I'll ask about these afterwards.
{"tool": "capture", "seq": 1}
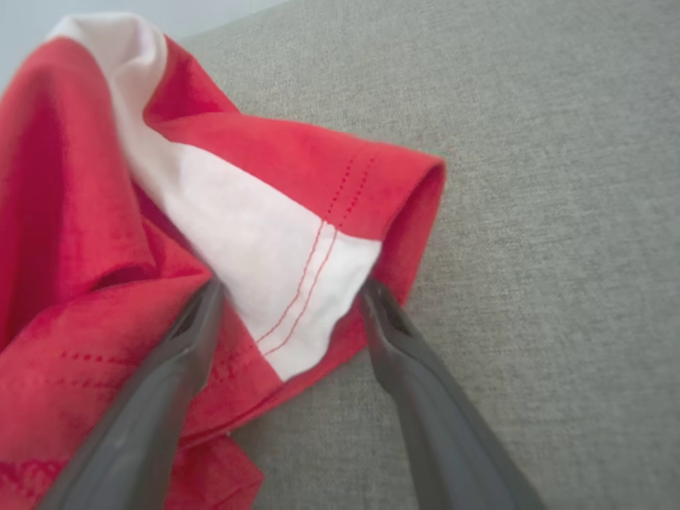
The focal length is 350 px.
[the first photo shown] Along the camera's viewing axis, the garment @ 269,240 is 9.5 centimeters out.
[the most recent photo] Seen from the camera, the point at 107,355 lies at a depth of 7.3 centimeters.
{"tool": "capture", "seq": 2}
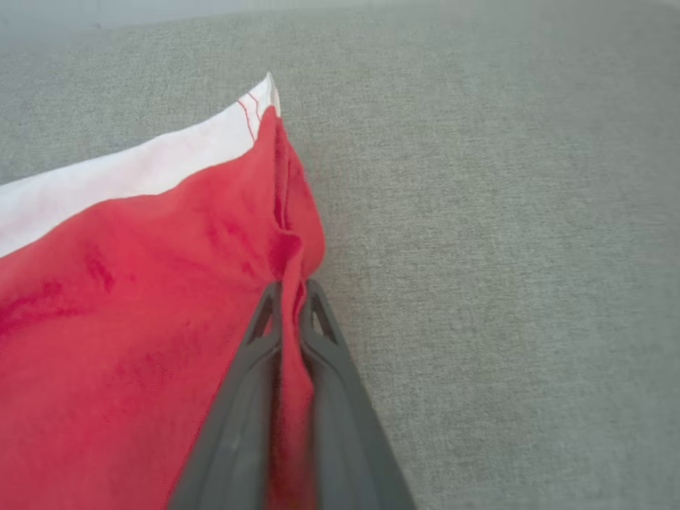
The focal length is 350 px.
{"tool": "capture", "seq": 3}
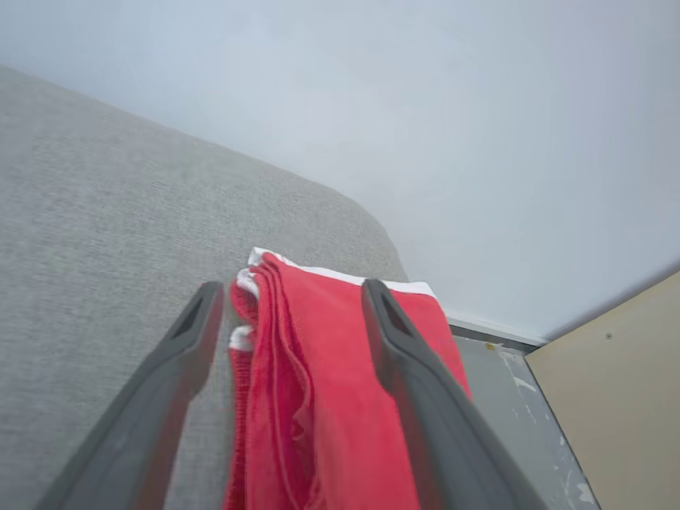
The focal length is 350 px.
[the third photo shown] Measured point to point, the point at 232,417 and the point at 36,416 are 7.9 centimeters apart.
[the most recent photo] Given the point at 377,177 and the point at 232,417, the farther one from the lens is the point at 377,177.
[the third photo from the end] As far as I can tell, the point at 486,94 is 13.9 centimeters from the camera.
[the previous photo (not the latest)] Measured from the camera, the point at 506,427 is 12.8 centimeters away.
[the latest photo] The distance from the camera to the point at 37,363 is 11.9 centimeters.
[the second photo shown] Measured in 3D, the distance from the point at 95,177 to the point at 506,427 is 20.4 centimeters.
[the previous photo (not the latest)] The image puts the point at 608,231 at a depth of 16.1 centimeters.
